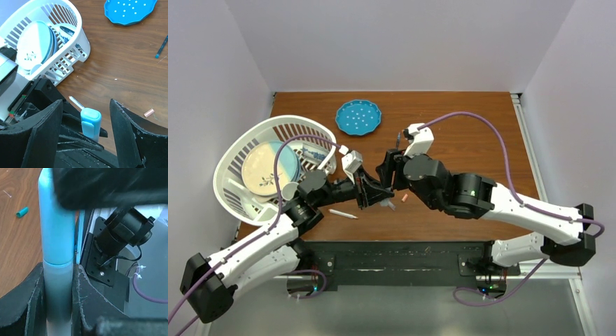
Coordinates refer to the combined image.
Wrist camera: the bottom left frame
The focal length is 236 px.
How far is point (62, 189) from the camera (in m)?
0.061
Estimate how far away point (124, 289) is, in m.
0.515
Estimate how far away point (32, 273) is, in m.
0.122
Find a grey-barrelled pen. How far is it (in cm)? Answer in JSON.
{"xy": [58, 312], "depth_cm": 12.3}
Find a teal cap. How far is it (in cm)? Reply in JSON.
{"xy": [21, 211], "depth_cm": 50.7}
